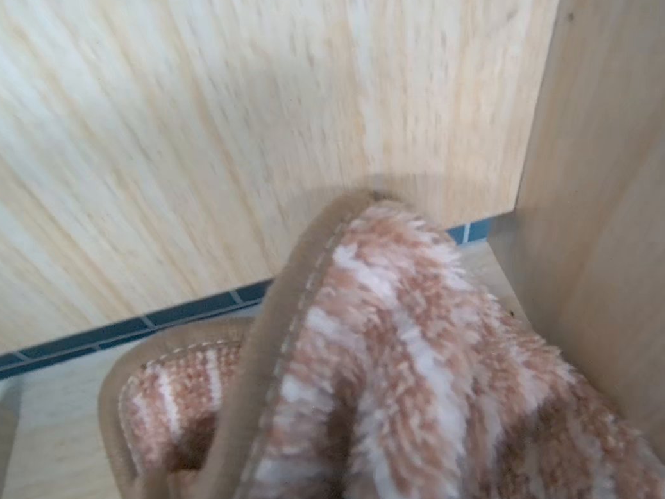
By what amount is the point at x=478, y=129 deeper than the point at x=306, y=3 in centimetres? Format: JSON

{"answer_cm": 2.8}

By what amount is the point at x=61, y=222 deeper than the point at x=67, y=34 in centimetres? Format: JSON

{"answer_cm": 2.7}

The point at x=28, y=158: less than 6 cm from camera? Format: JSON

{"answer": false}

